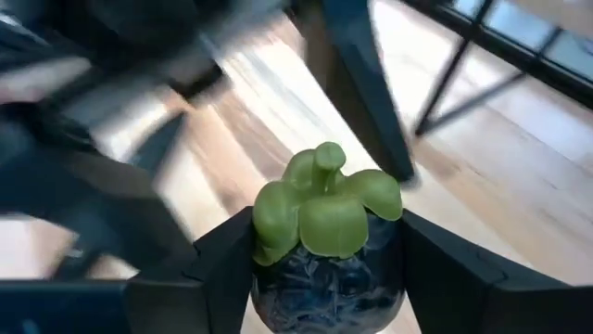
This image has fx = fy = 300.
Prompt: Tell me the distance from the viewpoint to the green leafy cap at pixel 324,243. [m]
Response: 0.085

Prompt: Say whether the surface at 531,180 sits closer to the lens than the surface at 37,274 does. Write 1 for yes and 0 for no.
Response: 0

Prompt: Between the surface at 424,122 and the green leafy cap at pixel 324,243, what's the distance? [m]
Response: 0.245

Prompt: Does the camera see the surface at 380,100 from a shorter distance than the surface at 478,254? Write 1 for yes and 0 for no.
Response: 0

Prompt: Report the depth difference of the surface at 285,80 with respect to the surface at 107,186. [m]
Response: 0.259

Prompt: Tell me how far it is between the surface at 380,100 and the surface at 107,186. [m]
Response: 0.086

Prompt: Taking 0.7 m as the threshold, is the surface at 424,122 beyond it from the camera? Write 1 for yes and 0 for no.
Response: 0

